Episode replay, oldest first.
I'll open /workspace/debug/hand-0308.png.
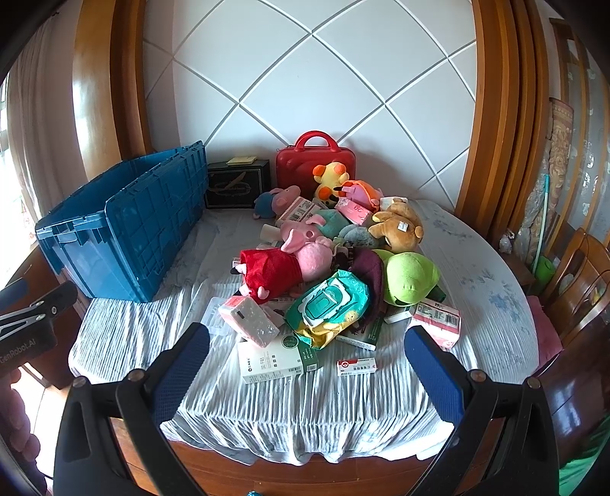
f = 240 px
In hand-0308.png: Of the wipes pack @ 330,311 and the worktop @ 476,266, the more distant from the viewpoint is the worktop.
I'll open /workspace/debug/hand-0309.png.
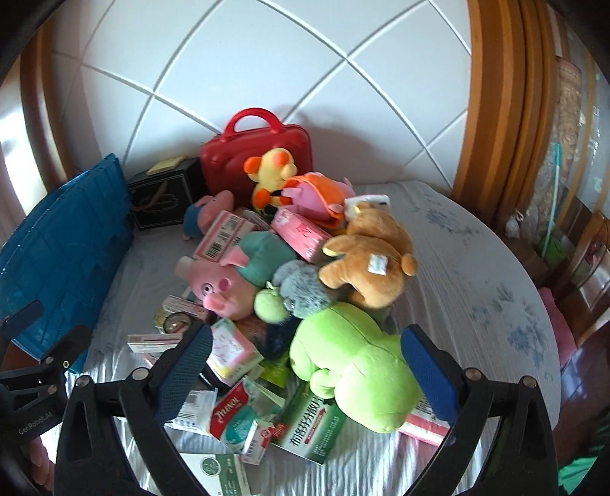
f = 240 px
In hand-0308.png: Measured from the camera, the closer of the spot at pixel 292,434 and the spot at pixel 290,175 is the spot at pixel 292,434.
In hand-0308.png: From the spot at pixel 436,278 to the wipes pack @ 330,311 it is twenty-three centimetres.
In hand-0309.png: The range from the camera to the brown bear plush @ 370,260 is twenty-seven centimetres.
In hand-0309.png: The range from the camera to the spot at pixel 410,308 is forty-one centimetres.
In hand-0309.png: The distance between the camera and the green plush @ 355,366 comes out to twenty-five centimetres.
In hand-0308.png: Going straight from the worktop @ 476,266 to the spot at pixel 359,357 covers fifty-four centimetres.
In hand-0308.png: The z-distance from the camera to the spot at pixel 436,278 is forty-two centimetres.
